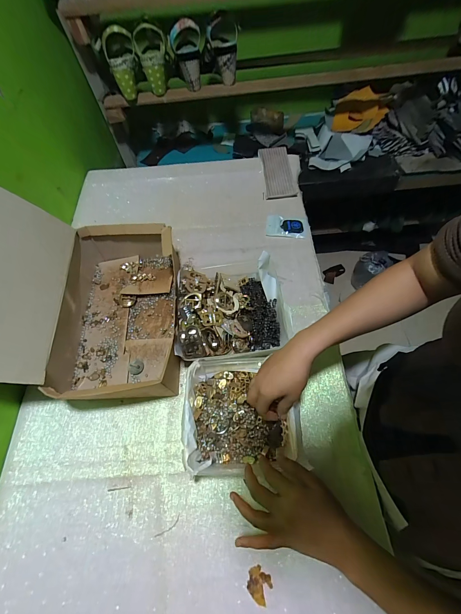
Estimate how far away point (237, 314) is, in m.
0.491
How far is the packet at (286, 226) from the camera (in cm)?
67.0
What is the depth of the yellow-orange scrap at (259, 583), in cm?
37.5
